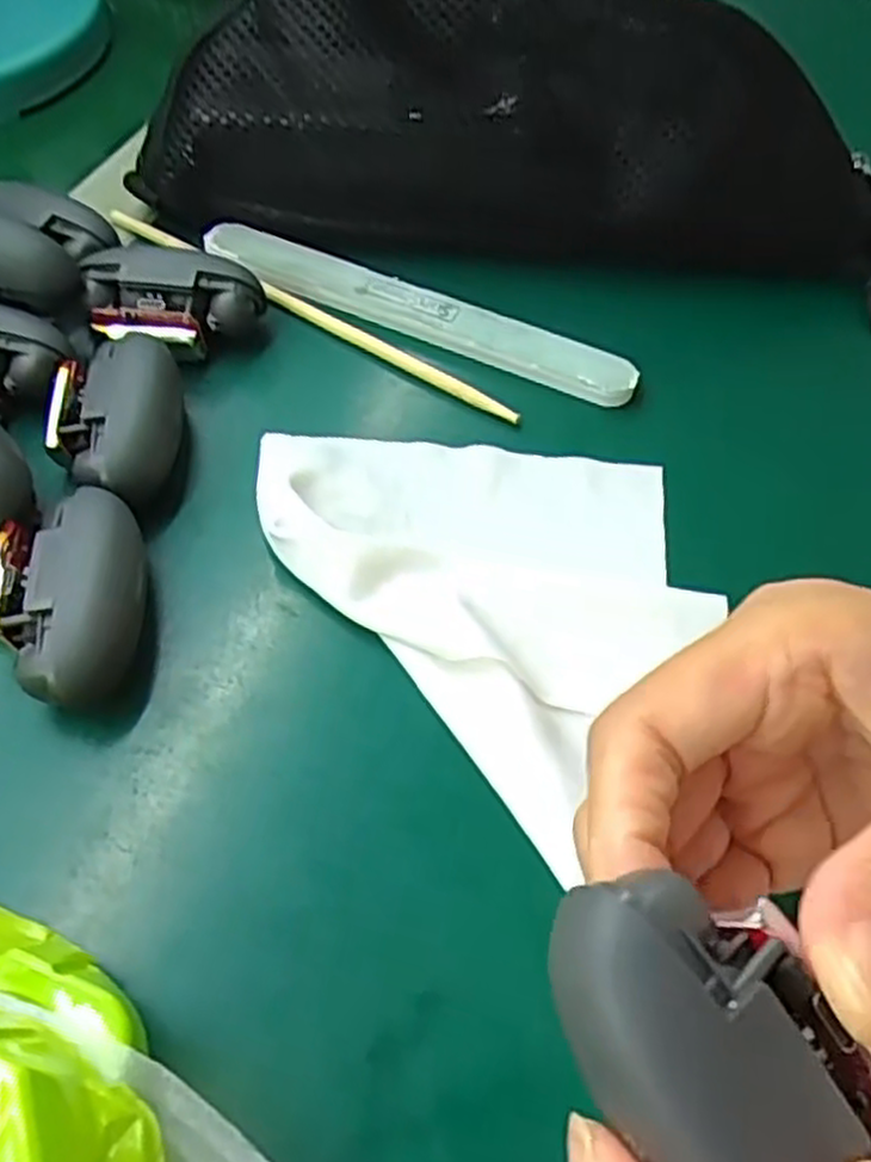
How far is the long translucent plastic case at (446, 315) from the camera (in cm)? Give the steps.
Opposite edges: (204, 235), (636, 392)
Actual span ≈ 17.0 cm
Span in the image = √((636 − 204)² + (392 − 235)²) = 460 px
Focal length ≈ 890 px
Distance from the camera = focal length × actual span / span in the image = 890 × 17.0 / 460 = 32.9 cm
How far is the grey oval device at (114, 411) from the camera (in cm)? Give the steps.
Opposite edges: (133, 334), (133, 508)
Actual span ≈ 5.5 cm
Span in the image = 508 − 334 = 174 px
Distance from the camera = focal length × actual span / span in the image = 890 × 5.5 / 174 = 28.1 cm
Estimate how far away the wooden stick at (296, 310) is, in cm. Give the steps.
Opposite edges: (109, 214), (518, 419)
Actual span ≈ 17.1 cm
Span in the image = √((518 − 109)² + (419 − 214)²) = 457 px
Distance from the camera = focal length × actual span / span in the image = 890 × 17.1 / 457 = 33.3 cm
